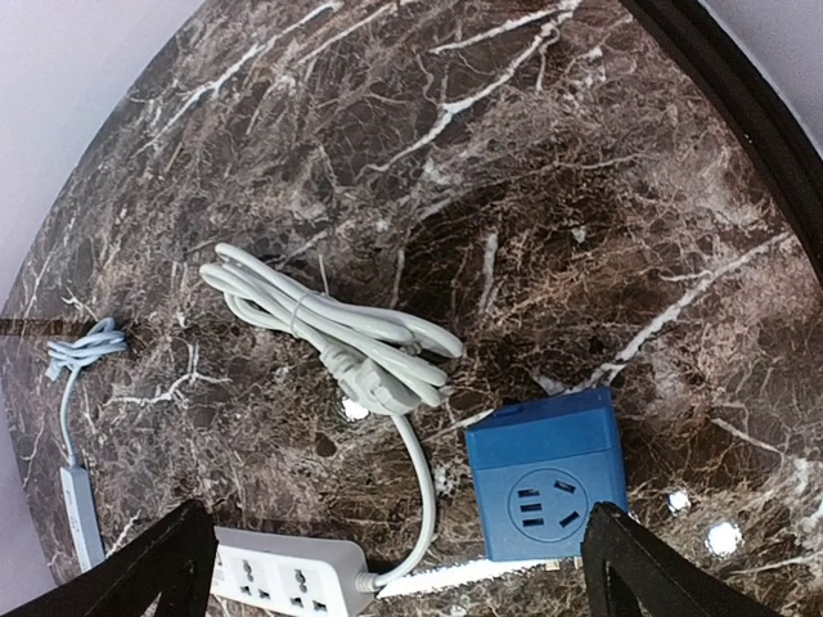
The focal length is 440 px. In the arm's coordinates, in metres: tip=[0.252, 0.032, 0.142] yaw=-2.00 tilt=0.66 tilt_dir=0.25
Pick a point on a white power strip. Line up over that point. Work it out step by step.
White power strip: at (287, 575)
Going straight down, the gripper lands at: (487, 452)
Gap right in the picture ≈ -0.132 m
Gap up in the picture ≈ -0.110 m
Picture right, in the arm's axes = (cos(yaw), sin(yaw)) = (cos(-2.00), sin(-2.00)) = (-0.416, -0.909)
Picture up, in the arm's axes = (-sin(yaw), cos(yaw)) = (0.909, -0.416)
Move = gap right · picture right + gap up · picture up = -0.132 · (-0.416, -0.909) + (-0.110) · (0.909, -0.416) = (-0.045, 0.166) m
Goal = tip + move = (0.252, 0.032) + (-0.045, 0.166) = (0.207, 0.198) m
Length of the move = √((-0.045)² + 0.166²) = 0.172 m
Already lined up (within 0.02 m)? 0.172 ≥ 0.02, so no
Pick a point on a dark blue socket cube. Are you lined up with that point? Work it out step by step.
Dark blue socket cube: at (544, 456)
Going straight down, the gripper lands at: (487, 452)
Gap right in the picture ≈ 0.022 m
Gap up in the picture ≈ -0.001 m
Picture right, in the arm's axes = (cos(yaw), sin(yaw)) = (cos(-2.00), sin(-2.00)) = (-0.416, -0.909)
Picture up, in the arm's axes = (-sin(yaw), cos(yaw)) = (0.909, -0.416)
Move = gap right · picture right + gap up · picture up = 0.022 · (-0.416, -0.909) + (-0.001) · (0.909, -0.416) = (-0.010, -0.020) m
Goal = tip + move = (0.252, 0.032) + (-0.010, -0.020) = (0.242, 0.012) m
Length of the move = √((-0.010)² + (-0.020)²) = 0.022 m
Lined up (within 0.02 m)? 0.022 ≥ 0.02, so no
